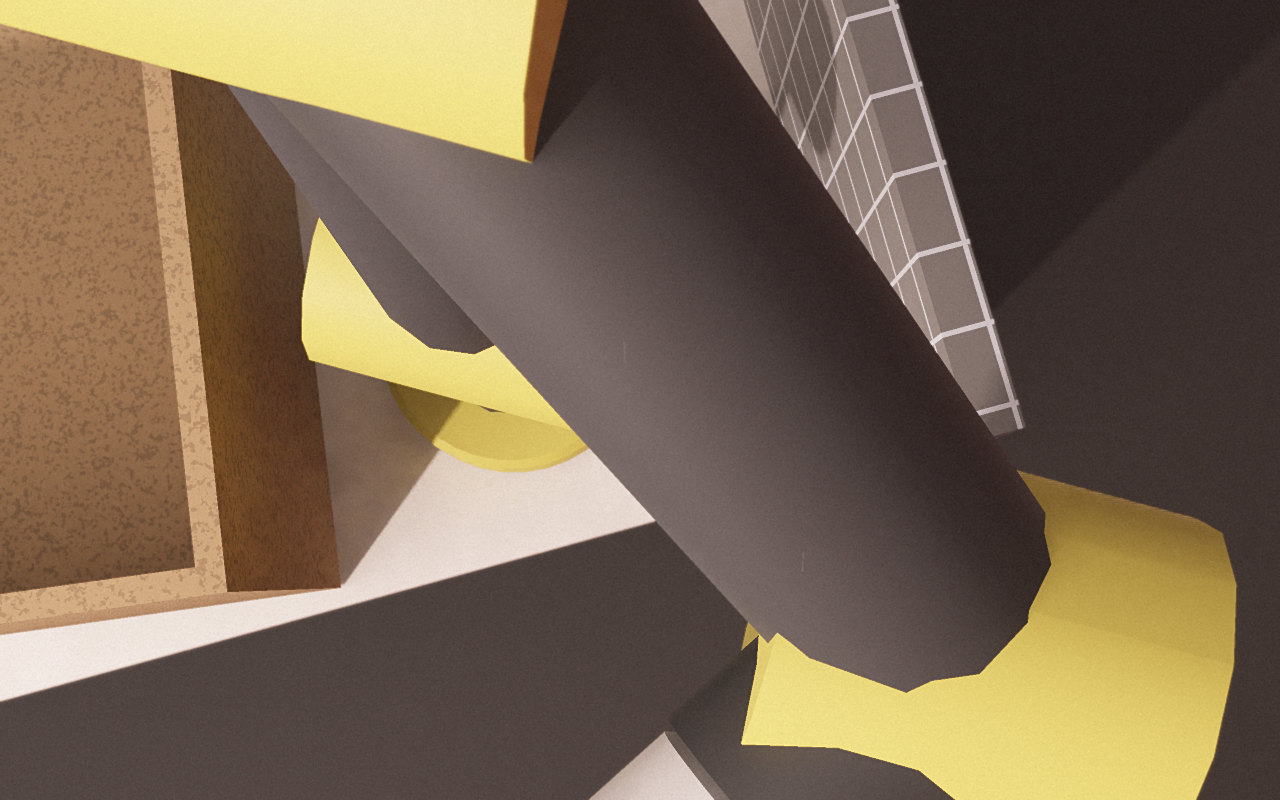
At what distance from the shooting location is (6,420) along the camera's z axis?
784 mm

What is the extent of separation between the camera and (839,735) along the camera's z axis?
1.220ft

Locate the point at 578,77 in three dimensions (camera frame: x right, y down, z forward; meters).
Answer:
(-0.010, -0.055, 0.267)

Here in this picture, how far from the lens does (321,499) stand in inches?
29.87

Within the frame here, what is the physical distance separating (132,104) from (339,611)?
0.883 meters

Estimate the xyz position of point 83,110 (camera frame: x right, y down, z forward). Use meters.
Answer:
(-0.282, -0.147, 0.802)

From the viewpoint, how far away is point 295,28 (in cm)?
24.1

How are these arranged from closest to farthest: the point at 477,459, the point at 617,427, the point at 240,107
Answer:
the point at 617,427, the point at 240,107, the point at 477,459

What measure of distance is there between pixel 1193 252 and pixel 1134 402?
171mm

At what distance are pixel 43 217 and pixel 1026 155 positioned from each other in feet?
3.703

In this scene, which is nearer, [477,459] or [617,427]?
[617,427]

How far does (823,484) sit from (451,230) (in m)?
0.095

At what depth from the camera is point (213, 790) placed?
1.585m

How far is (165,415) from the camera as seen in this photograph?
0.785m

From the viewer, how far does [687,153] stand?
28.3 cm

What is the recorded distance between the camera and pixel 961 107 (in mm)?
1666

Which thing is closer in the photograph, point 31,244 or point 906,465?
point 906,465

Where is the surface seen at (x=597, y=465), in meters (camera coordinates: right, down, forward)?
(-0.021, 0.033, 0.788)

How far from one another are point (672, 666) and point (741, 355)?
132.7 cm

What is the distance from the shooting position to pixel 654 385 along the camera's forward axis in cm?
30.4

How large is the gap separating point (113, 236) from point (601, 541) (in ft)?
2.885

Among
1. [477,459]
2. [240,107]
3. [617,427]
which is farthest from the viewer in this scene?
[477,459]

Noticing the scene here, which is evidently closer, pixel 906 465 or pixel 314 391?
pixel 906 465
